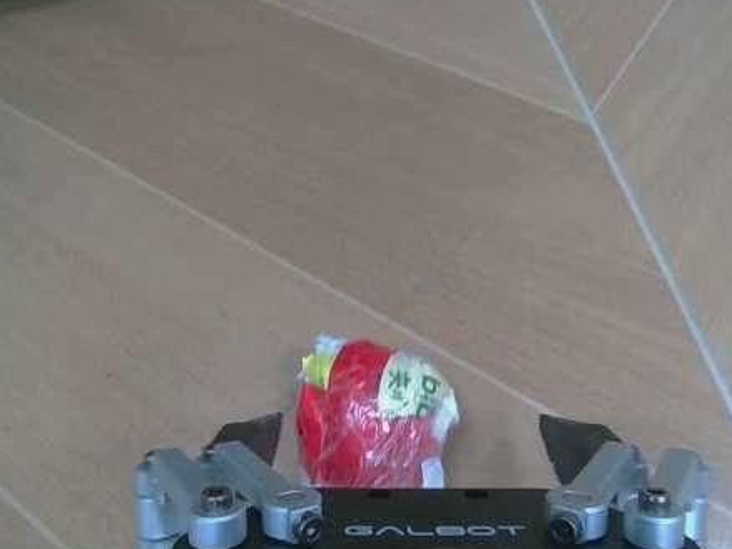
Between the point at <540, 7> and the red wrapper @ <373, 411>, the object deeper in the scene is the point at <540, 7>.
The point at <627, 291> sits 25.9 centimeters from the camera.
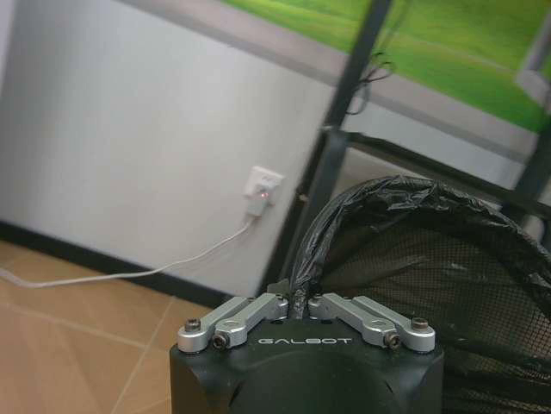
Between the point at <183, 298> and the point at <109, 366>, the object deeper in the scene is the point at <183, 298>.
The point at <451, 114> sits 87.8 centimeters from the camera.
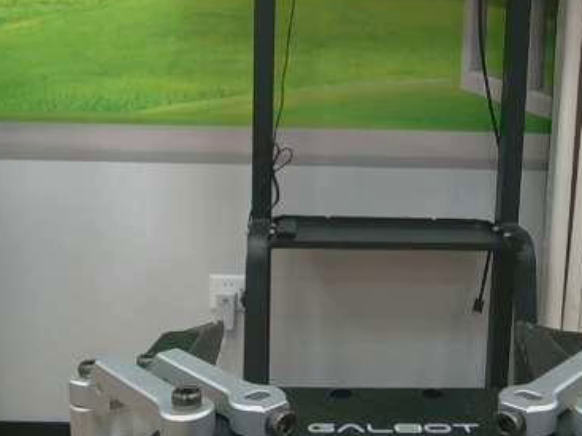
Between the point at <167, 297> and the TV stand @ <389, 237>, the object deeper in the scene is the point at <167, 297>.
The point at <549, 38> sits 129.5 centimeters from the camera.
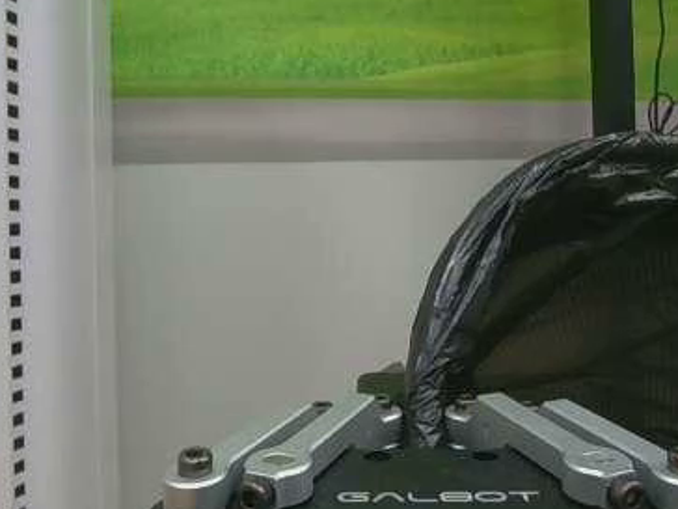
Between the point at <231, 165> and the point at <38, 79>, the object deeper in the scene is the point at <231, 165>.
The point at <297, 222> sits 98.1 centimeters from the camera.
